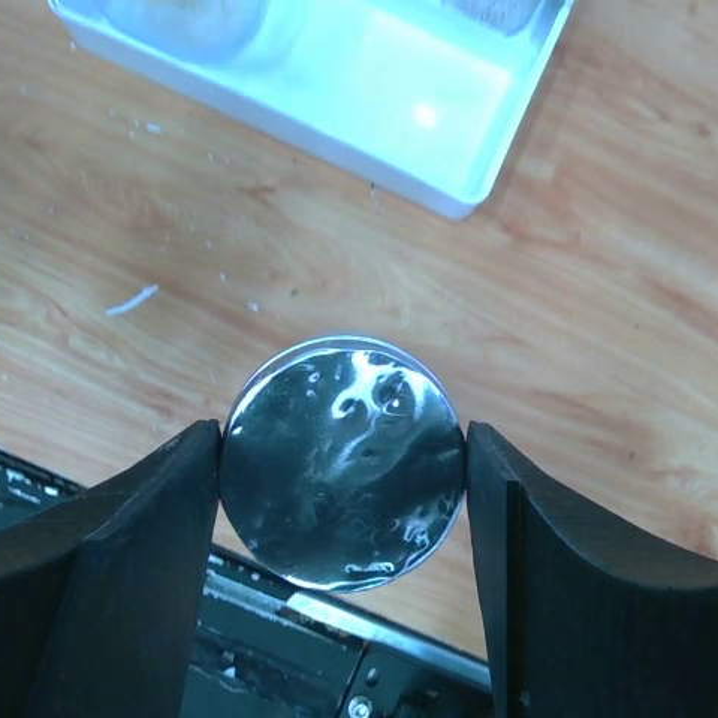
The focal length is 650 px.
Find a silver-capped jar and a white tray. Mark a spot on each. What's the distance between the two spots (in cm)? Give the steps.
Silver-capped jar: pixel (341, 452), depth: about 14.2 cm
White tray: pixel (377, 81), depth: about 40.2 cm
Offset across the image: about 19.4 cm
Depth offset = 40.2 - 14.2 = 26.0 cm
Distance = sqrt(offset across the image^2 + depth offset^2) = sqrt(19.4^2 + 26.0^2) = 32.4 cm
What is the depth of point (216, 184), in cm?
39.2
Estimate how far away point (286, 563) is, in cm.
14.4
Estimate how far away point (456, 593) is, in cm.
39.1
